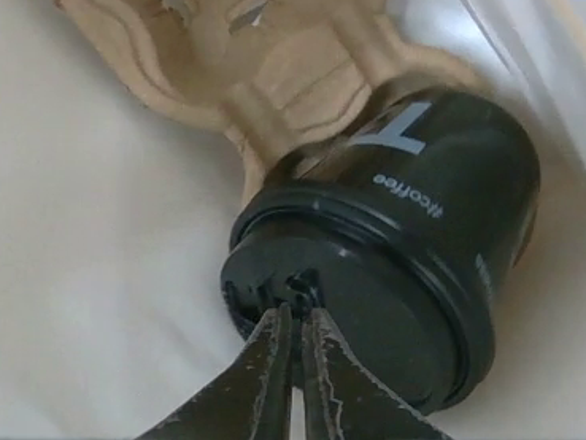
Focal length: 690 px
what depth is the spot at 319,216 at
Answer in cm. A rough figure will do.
19
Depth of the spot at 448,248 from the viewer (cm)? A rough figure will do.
18
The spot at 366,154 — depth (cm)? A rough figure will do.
21
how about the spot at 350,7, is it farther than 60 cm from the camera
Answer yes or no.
No
